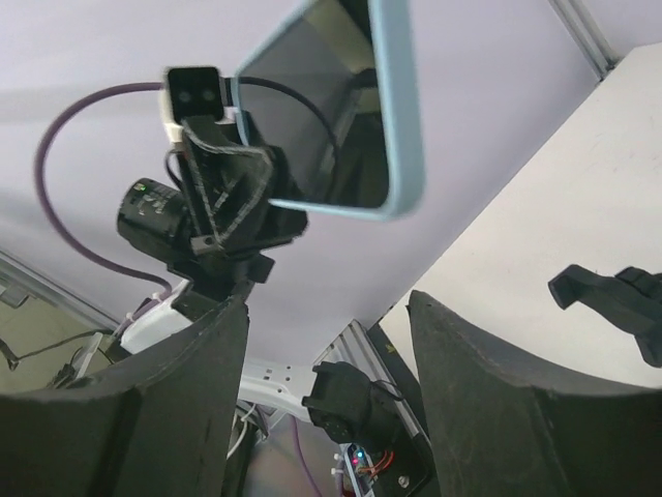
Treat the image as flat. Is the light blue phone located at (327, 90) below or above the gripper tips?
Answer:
above
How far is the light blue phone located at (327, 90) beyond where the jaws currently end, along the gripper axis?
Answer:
2.5 in
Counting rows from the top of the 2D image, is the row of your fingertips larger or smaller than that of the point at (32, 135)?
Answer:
larger
